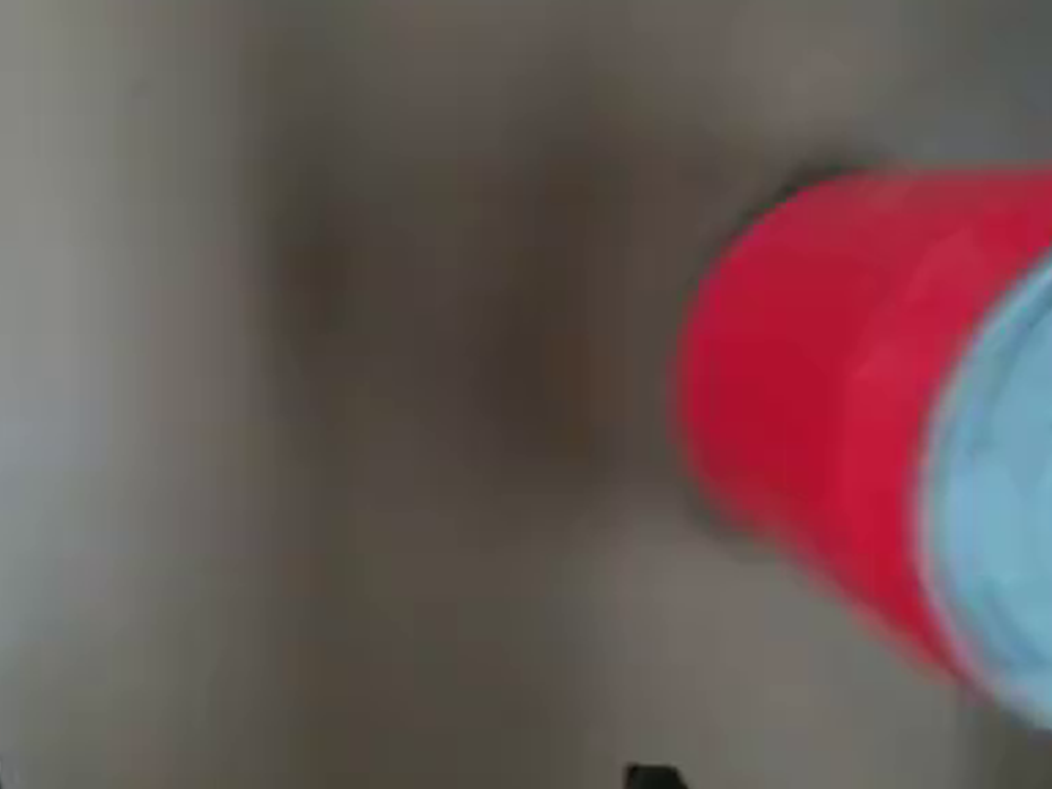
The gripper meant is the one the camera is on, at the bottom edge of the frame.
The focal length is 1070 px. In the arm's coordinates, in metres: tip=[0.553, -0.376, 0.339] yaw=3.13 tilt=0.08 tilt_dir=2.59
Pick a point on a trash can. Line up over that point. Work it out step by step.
Trash can: at (962, 461)
Spot straight below the gripper: (319, 420)
Offset right in the image ≈ 0.182 m
Offset up in the image ≈ 0.018 m (measured parallel to the ground, though from here the point appears below the landing spot)
Image right, in the arm's axes = (cos(yaw), sin(yaw)) = (cos(3.13), sin(3.13)) = (-1.000, 0.012)
Image up, in the arm's axes = (-sin(yaw), cos(yaw)) = (-0.012, -1.000)
Move = offset right · image right + offset up · image up = 0.182 · (-1.000, 0.012) + 0.018 · (-0.012, -1.000) = (-0.182, -0.016) m
Target = tip + move = (0.553, -0.376) + (-0.182, -0.016) = (0.371, -0.392) m
Length of the move = √((-0.182)² + (-0.016)²) = 0.183 m
Lined up to begin with (within 0.02 m)? 0.183 ≥ 0.02, so no
